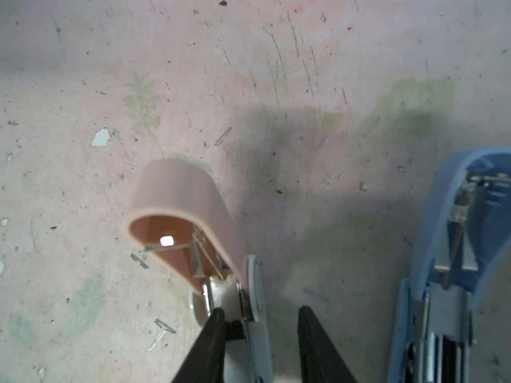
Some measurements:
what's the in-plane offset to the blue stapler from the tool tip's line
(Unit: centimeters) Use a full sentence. Aligning the claw with the blue stapler in the gripper's own frame takes 6.9 cm to the right and 1.1 cm down.
